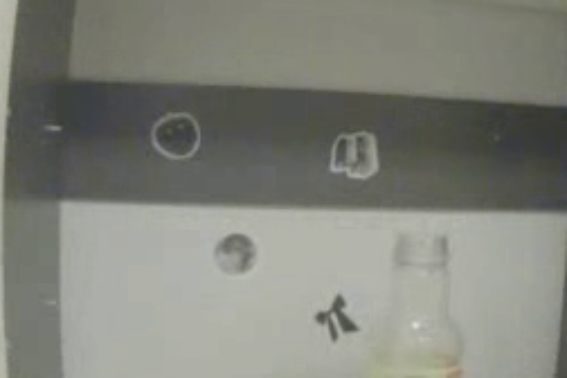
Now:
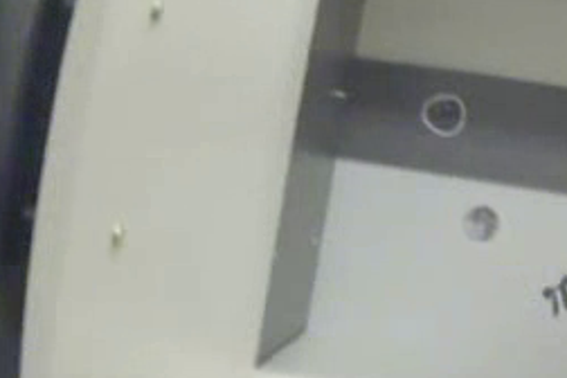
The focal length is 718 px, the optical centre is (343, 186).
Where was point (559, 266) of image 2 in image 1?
[328, 288]
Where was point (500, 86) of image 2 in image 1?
[235, 96]
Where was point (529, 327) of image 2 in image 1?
[308, 359]
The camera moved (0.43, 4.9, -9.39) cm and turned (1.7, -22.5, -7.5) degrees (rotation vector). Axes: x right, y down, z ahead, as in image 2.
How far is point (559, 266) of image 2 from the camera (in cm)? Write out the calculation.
Same point in image 1: (328, 288)
Lens distortion: too large to triangulate
Depth ≈ 72.9 cm
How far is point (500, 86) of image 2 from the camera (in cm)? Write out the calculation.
Same point in image 1: (235, 96)
Lens distortion: too large to triangulate
Depth ≈ 74.7 cm
